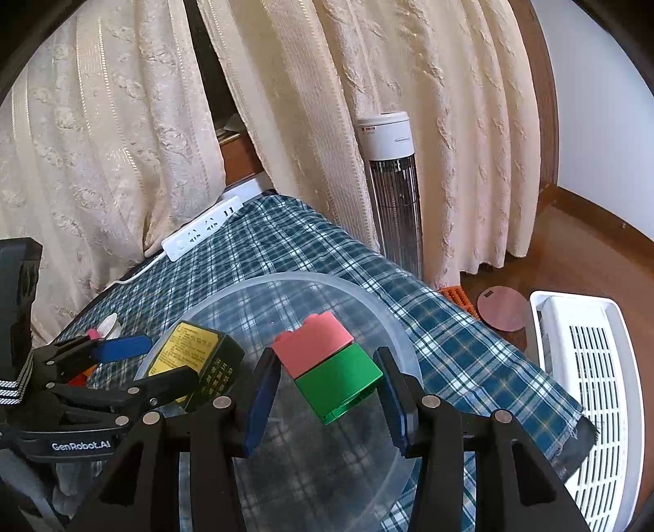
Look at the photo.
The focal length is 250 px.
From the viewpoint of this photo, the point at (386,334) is 14 cm away.
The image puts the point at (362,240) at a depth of 57 cm.
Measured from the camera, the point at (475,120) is 61 cm away.
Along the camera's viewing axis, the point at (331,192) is 52 cm out.
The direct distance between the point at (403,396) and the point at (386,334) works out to 7 cm.
